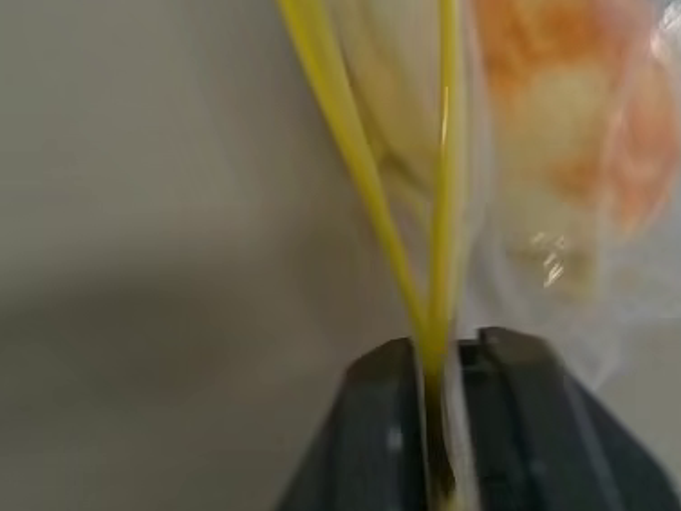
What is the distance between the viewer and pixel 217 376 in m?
0.110

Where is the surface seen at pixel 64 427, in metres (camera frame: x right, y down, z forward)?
(-0.037, 0.023, 0.098)

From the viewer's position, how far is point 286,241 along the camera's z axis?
0.128m

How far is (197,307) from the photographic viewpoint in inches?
4.51

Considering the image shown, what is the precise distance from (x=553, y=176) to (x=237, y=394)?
0.232ft

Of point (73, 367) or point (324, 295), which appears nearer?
point (73, 367)

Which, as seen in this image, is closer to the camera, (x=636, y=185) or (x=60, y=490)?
(x=60, y=490)

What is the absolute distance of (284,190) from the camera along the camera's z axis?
133 mm

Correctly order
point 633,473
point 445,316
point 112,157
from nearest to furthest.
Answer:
point 633,473 < point 445,316 < point 112,157

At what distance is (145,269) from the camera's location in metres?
0.113

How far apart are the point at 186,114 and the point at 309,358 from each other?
49 mm

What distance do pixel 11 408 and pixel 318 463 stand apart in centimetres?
4.8

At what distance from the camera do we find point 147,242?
116 mm

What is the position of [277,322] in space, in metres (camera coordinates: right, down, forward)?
(-0.010, 0.011, 0.120)

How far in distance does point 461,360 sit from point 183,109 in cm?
7.3

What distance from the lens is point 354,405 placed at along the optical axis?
0.078 metres

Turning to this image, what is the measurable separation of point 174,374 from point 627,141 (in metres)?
0.095

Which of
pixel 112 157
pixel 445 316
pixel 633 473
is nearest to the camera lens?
pixel 633 473

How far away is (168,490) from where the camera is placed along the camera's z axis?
9.9 cm

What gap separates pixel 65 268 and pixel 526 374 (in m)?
0.069

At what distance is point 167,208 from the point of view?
0.394 ft

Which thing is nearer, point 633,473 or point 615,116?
point 633,473

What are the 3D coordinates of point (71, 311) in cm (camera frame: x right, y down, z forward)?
(-3.9, 0.8, 10.5)
